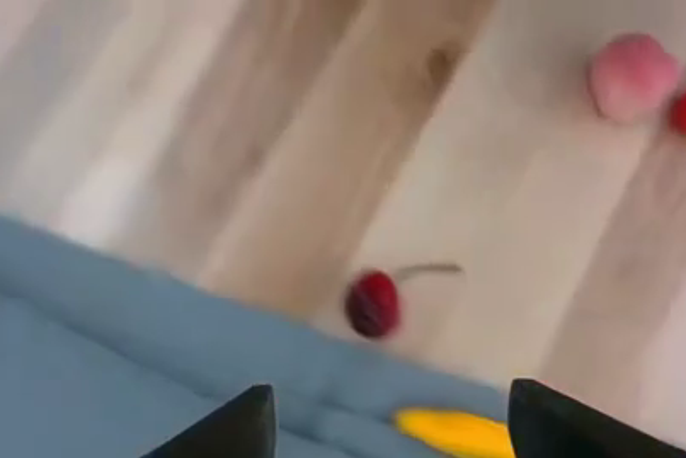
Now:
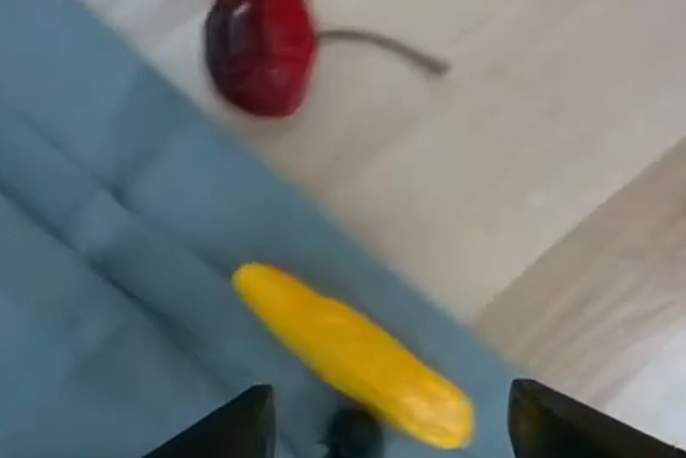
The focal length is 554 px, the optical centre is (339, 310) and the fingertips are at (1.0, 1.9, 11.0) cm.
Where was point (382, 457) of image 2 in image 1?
out of view
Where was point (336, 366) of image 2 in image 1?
[475, 450]
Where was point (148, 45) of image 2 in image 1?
[311, 321]
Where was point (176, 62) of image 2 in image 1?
[332, 326]
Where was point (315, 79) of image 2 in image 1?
[399, 304]
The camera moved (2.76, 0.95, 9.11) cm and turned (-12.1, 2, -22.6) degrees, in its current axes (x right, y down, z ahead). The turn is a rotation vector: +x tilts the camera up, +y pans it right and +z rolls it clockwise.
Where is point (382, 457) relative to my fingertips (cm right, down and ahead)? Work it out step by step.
Same point in image 1: out of view, so can't triangulate
Depth by eye ≈ 12.9 cm
Right of the camera = (x − centre x) × depth / focal length = (382 − 339) × 12.9 / 554 = 1.0 cm
Down from the camera = (y − centre y) × depth / focal length = (457 − 310) × 12.9 / 554 = 3.4 cm
Offset = (right, down, depth) − fingertips = (1.0, 3.4, 12.9) − (1.0, 1.9, 11.0) = (0.0, 1.5, 1.9) cm
If I closed now, would that point be between the fingertips? no
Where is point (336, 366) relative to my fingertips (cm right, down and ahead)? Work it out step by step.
Same point in image 1: (475, 450)
Lens distortion: small
With the camera's turn undone = (475, 450) rotated by (12.1, -2, 22.6) degrees = (411, 368)
Shift in x = 411 − 336 = 75 px
Pixels from centre = 411 − 339 = 72 px
Depth = (focal length × move right − pixels from centre × move ahead) / shift = (554 × 2.76 − 72 × 9.11) / 75 = (1529.04 − 655.92) / 75 = 873.12 / 75 = 11.6 cm
Right of the camera = (x − centre x) × depth / focal length = (336 − 339) × 11.6 / 554 = -0.1 cm
Down from the camera = (y − centre y) × depth / focal length = (366 − 310) × 11.6 / 554 = 1.2 cm
Offset = (right, down, depth) − fingertips = (-0.1, 1.2, 11.6) − (1.0, 1.9, 11.0) = (-1.1, -0.7, 0.6) cm
If I closed now, would that point be between the fingertips? maybe
